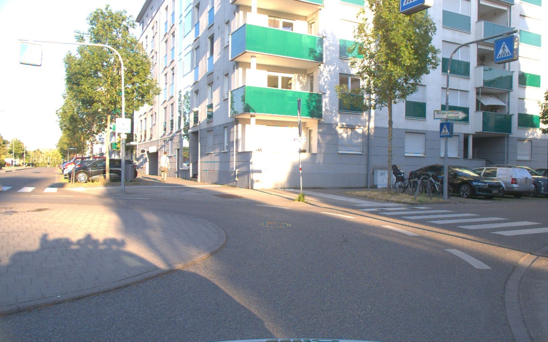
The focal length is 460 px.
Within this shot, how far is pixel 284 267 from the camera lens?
7.03 m

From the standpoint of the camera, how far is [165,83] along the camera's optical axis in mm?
41440

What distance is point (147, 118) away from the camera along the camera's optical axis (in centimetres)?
4901

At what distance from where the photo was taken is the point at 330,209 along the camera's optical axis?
16.1 metres

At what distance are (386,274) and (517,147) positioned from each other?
3016 centimetres

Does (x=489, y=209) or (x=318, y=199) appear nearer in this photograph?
(x=489, y=209)

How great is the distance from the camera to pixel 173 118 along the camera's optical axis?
38.9 metres

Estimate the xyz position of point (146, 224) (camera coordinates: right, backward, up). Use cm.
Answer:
(-319, -1113, -129)

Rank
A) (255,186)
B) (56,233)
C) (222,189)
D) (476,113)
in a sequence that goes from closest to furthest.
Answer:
(56,233) → (255,186) → (222,189) → (476,113)

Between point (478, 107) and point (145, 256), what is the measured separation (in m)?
31.5

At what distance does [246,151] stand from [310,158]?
3.34 metres

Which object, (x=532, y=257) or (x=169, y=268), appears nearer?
(x=169, y=268)

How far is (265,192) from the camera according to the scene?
72.5ft

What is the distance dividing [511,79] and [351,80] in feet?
43.4

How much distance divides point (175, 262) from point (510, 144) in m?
31.0

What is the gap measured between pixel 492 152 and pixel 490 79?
5.27 metres

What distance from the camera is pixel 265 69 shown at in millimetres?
24624

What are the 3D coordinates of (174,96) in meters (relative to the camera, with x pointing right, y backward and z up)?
(-8.46, -37.47, 5.55)

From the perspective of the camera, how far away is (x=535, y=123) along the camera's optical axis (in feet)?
110

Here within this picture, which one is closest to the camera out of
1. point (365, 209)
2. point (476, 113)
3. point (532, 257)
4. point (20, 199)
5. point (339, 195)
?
point (532, 257)

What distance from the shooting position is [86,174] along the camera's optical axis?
28934 millimetres

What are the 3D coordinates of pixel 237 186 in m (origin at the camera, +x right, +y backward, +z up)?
(-2.14, -24.14, -0.89)
